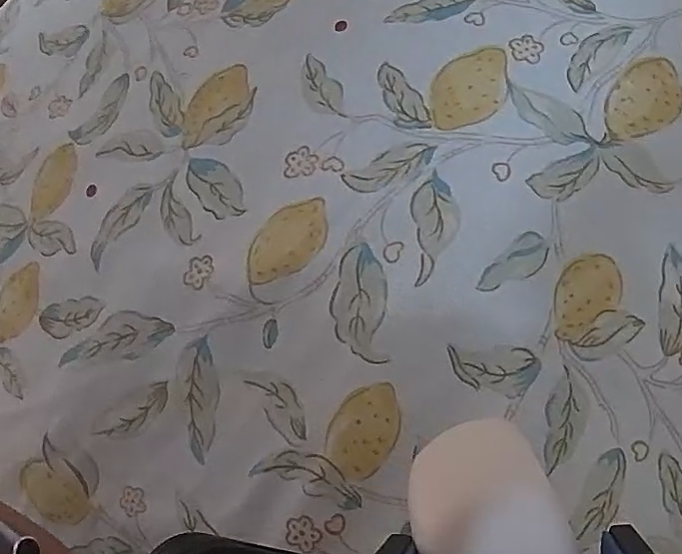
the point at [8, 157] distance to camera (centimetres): 38.5
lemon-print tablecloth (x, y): [419, 137]
